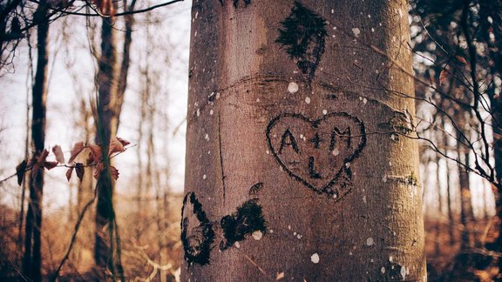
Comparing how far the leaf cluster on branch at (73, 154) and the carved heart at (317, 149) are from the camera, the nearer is the carved heart.
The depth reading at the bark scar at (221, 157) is 87cm.
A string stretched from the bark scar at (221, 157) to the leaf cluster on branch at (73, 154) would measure 41cm.
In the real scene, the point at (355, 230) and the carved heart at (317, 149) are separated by 15cm, point to point.
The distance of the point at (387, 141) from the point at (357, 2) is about 26cm.
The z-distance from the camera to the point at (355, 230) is 81cm.
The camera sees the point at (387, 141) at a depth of 86cm.
